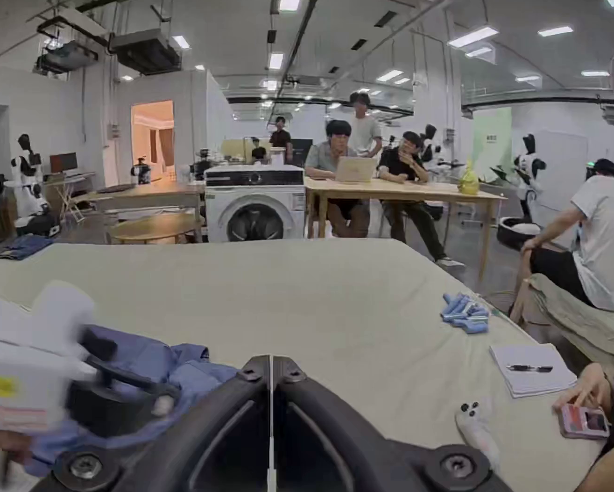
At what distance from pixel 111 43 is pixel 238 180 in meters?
5.166

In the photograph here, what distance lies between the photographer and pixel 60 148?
3654 millimetres

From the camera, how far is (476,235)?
353.5 centimetres

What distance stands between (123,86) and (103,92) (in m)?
0.638

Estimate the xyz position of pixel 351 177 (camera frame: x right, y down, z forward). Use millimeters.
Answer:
(336, -495, 1904)

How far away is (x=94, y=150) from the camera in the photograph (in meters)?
4.371

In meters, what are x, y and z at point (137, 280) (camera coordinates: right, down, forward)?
(-0.520, 0.111, 0.701)

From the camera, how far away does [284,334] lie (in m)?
0.543

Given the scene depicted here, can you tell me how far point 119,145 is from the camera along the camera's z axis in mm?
5017

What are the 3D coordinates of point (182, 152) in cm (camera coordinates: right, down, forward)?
(-290.6, -223.5, 558.2)

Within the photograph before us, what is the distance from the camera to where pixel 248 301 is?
2.158 ft

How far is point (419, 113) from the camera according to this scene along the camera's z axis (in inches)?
228.90

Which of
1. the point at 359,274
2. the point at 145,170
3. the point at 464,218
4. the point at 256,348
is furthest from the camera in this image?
the point at 464,218

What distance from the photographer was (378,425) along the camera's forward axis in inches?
13.17

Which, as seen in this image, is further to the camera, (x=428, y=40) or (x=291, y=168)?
(x=428, y=40)

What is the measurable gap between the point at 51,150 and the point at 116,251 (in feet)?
17.490

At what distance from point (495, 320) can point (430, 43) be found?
282.84 inches

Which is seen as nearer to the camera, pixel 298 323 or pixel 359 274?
pixel 298 323

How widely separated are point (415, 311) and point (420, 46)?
7.168 m

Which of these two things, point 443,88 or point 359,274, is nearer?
point 359,274

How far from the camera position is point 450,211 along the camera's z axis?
250.1cm

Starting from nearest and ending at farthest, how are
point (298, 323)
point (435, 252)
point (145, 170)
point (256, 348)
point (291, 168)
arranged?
1. point (256, 348)
2. point (298, 323)
3. point (291, 168)
4. point (435, 252)
5. point (145, 170)

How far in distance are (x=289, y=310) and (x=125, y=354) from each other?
380mm
